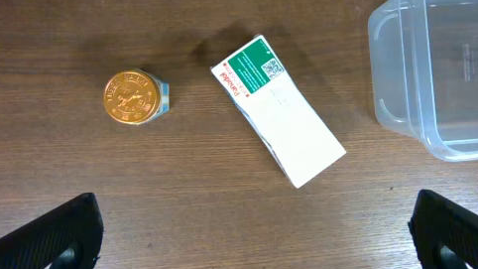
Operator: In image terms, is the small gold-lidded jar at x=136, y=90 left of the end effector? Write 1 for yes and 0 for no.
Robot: 1
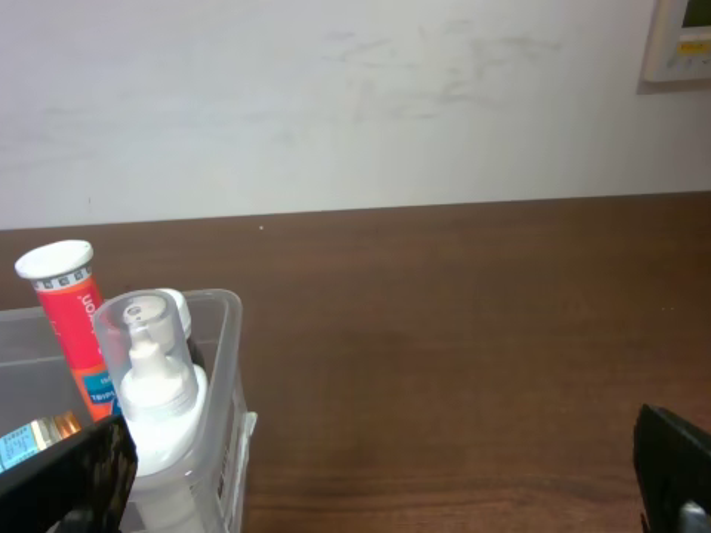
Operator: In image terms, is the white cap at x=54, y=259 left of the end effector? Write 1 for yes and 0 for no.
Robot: 1
